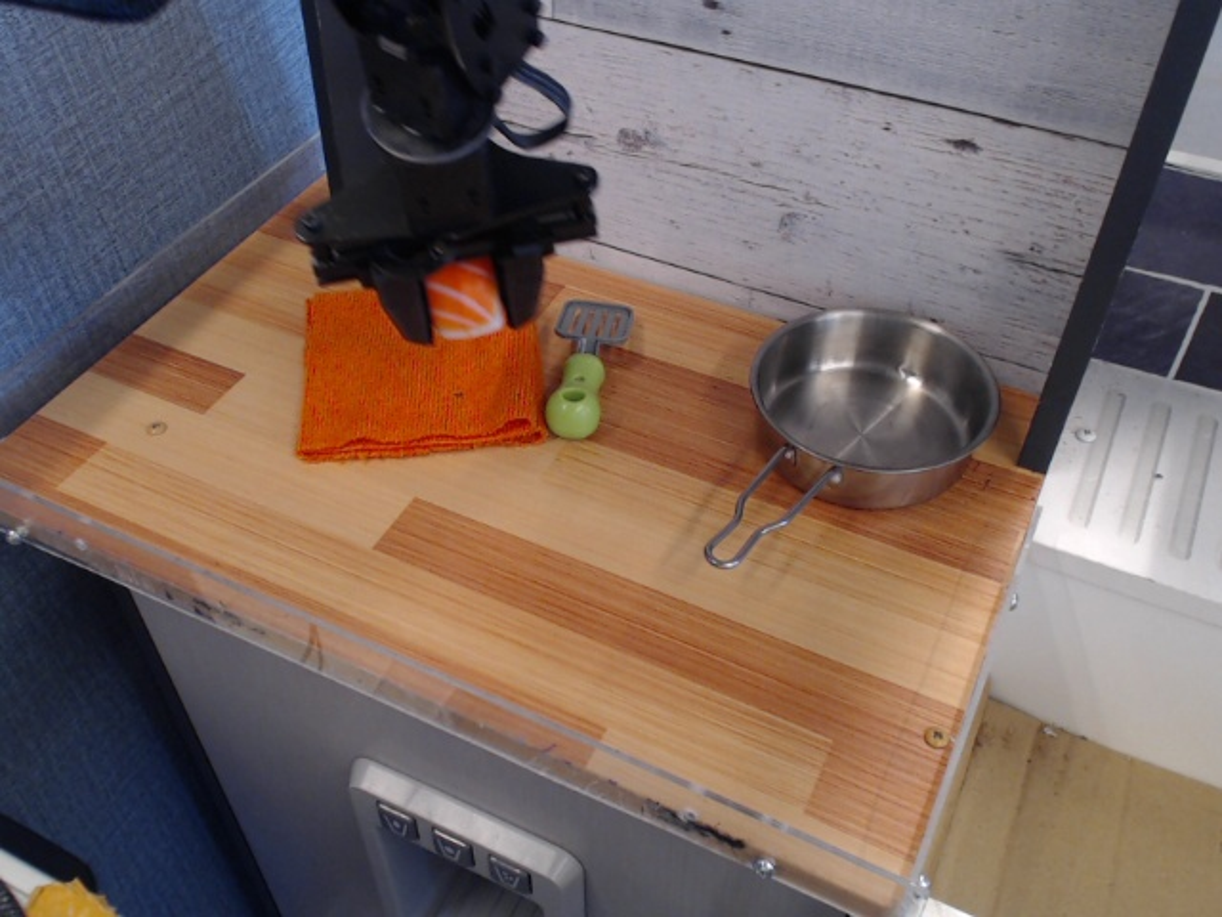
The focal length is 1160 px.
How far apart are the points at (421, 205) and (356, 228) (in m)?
0.026
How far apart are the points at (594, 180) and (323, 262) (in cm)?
9.7
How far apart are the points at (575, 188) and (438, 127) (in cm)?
6.6
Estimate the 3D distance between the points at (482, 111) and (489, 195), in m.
0.035
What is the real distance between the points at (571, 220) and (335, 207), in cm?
8.1
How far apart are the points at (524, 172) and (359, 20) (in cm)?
8.9
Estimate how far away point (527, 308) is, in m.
0.433
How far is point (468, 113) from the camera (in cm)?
34.4
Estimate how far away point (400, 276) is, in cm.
39.7
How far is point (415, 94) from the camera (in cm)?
33.0
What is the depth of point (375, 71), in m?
0.330
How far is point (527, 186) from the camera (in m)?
0.391
